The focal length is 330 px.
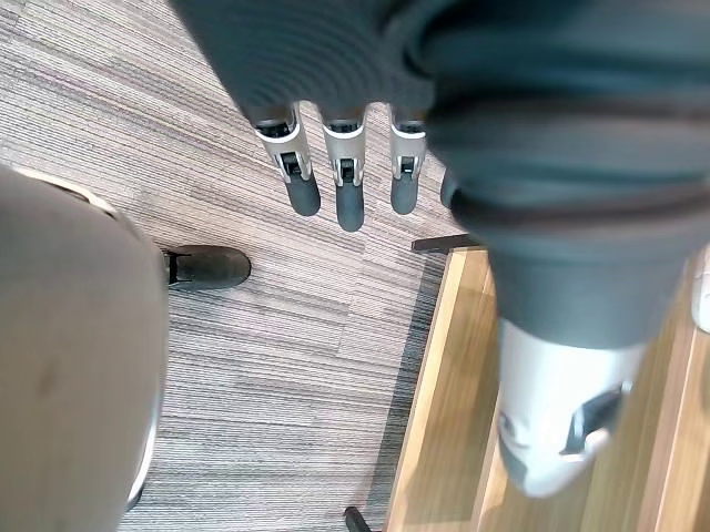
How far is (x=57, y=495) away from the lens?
116 mm

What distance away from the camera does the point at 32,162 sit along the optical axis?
42.2 cm

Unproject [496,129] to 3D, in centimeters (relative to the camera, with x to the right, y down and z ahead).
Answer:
(2.0, -2.2, 5.1)

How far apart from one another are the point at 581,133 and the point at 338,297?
0.571m

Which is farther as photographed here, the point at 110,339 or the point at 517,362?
the point at 110,339

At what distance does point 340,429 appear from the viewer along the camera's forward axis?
62.1 cm

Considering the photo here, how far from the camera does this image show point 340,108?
8.4 centimetres

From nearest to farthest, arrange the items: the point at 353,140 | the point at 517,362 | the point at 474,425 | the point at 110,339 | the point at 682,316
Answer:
the point at 517,362
the point at 353,140
the point at 110,339
the point at 682,316
the point at 474,425

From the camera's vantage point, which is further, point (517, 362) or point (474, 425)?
point (474, 425)

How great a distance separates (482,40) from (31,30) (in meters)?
0.637

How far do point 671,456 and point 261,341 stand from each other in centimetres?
50.9

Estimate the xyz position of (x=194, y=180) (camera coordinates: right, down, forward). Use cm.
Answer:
(-25.3, -14.0, 49.9)

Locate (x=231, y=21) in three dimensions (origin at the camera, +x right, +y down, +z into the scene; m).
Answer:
(-0.024, -0.046, 0.061)

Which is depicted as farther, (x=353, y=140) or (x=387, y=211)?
(x=387, y=211)

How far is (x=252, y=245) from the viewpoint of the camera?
53.9 centimetres

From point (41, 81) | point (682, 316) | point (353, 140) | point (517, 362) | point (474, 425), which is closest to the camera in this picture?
point (517, 362)

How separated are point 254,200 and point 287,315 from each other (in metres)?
0.197

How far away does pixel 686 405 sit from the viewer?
0.908 feet

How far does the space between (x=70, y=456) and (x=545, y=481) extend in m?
0.131

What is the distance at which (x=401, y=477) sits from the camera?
56.5 cm

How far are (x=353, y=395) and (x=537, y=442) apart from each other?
1.899 feet

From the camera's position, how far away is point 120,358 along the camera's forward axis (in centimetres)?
13.8

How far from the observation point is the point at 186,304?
0.502 m
